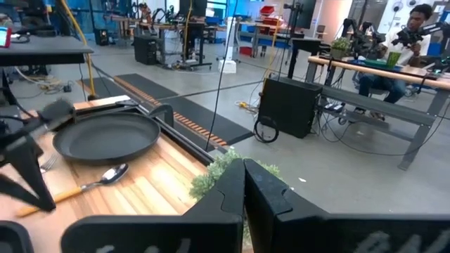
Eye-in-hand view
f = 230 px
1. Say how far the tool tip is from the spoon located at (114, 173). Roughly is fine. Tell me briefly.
Estimated at 18 inches.
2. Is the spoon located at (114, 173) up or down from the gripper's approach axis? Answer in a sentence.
You'd move down.
